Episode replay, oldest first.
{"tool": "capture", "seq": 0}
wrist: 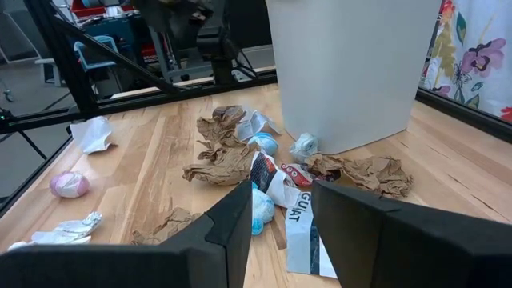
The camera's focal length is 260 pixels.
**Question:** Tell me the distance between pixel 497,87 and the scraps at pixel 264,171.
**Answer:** Approximately 51.5 inches.

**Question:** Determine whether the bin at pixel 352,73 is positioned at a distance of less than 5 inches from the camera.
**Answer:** No.

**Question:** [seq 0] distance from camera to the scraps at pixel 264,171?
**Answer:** Approximately 12.9 inches.

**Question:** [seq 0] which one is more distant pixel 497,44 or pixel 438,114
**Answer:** Pixel 497,44.

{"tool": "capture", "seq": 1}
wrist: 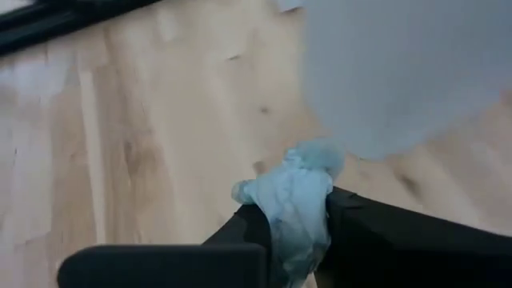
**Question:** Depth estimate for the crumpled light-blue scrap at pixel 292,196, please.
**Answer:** Approximately 3.4 inches.

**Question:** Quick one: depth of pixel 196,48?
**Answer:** Approximately 14.5 inches.

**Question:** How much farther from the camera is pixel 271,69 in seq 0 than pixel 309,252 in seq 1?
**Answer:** 27.7 inches.

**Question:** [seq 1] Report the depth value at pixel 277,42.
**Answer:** Approximately 14.1 inches.

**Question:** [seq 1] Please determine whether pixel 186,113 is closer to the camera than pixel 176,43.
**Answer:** Yes.

